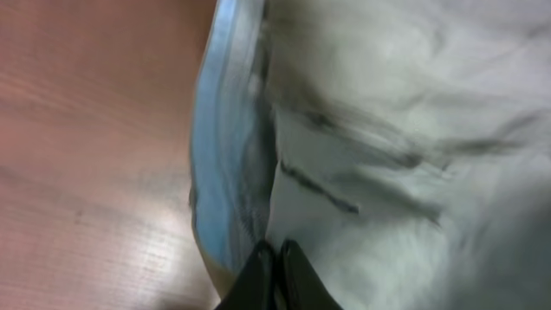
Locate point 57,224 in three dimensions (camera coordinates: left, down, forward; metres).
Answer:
(0.179, 0.057, 0.230)

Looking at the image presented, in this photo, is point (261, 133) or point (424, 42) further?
point (424, 42)

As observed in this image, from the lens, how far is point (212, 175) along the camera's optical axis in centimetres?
25.7

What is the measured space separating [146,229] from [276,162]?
128 millimetres

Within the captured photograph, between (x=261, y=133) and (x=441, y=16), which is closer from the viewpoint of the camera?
(x=261, y=133)

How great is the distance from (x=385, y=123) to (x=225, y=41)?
17.5 cm

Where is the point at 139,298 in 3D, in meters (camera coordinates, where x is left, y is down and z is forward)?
(0.119, 0.125, 0.244)

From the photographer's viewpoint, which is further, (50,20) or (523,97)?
(523,97)

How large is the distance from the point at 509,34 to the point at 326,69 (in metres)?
0.230

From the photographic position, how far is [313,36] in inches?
10.68

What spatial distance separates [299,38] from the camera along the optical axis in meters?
0.269

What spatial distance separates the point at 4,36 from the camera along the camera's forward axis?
219 millimetres

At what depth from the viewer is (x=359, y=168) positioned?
0.277 m

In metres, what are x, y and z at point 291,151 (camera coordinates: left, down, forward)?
(-0.015, -0.004, 0.265)

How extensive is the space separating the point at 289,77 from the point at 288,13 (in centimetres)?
6.0

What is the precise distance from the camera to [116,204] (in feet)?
0.782

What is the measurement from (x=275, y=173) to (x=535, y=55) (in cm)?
33.7

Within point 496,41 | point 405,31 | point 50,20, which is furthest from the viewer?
point 496,41

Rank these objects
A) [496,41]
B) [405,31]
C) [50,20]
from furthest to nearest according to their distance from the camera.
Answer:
[496,41] > [405,31] > [50,20]

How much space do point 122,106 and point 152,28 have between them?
0.234 ft

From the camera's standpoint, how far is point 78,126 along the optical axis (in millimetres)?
231

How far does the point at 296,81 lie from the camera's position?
268 millimetres

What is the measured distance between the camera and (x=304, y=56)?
26.9cm
